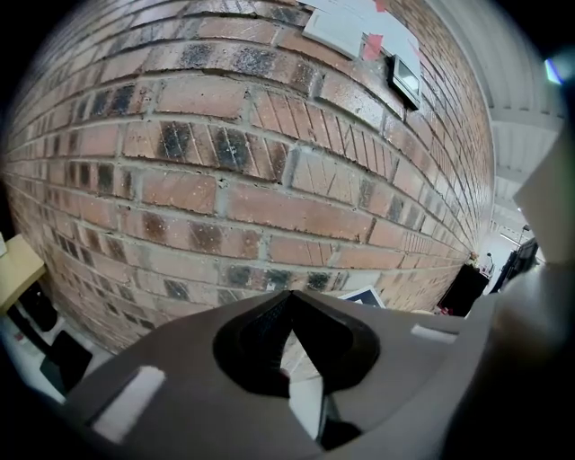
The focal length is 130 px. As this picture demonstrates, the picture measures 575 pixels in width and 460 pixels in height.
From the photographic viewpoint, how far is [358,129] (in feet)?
0.520

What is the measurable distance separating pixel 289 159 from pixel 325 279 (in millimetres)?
223

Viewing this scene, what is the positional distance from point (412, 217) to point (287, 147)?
1.055ft

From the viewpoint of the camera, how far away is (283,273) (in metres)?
0.224

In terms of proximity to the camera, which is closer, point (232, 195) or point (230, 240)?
point (232, 195)

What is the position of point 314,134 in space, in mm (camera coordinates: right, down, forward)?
(34, -121, 152)

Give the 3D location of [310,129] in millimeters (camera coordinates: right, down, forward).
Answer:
(28, -125, 149)

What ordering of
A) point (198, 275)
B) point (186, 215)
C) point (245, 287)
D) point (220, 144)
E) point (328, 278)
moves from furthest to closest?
point (328, 278) > point (245, 287) > point (198, 275) > point (186, 215) > point (220, 144)

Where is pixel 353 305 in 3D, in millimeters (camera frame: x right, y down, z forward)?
(41, 49, 75)

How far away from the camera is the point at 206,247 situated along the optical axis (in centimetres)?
17.7

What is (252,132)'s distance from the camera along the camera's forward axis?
137mm

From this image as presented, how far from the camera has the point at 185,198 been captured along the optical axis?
14.6cm

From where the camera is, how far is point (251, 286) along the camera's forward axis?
22.0 cm

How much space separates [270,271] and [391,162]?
11.06 inches

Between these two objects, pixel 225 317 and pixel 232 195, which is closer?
pixel 225 317

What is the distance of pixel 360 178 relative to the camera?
0.189 meters

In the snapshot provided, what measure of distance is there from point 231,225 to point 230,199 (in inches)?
1.44

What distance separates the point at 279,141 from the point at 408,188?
10.47 inches

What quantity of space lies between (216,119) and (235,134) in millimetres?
31

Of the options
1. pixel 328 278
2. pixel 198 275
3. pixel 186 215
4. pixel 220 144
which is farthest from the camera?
pixel 328 278

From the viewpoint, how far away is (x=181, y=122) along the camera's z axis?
11.1cm

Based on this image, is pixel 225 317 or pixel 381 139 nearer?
pixel 225 317

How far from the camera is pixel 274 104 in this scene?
0.128 metres
